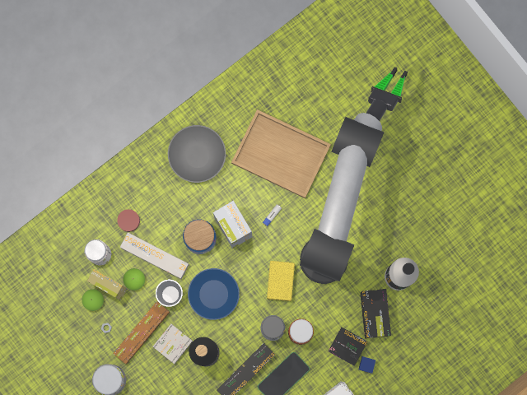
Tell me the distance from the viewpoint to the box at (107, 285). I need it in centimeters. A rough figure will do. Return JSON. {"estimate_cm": 402}
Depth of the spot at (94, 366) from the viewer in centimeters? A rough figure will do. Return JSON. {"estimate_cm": 415}
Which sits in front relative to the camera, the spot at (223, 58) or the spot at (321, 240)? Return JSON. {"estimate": "spot at (321, 240)"}
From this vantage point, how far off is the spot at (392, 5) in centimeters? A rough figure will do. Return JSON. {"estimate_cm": 427}
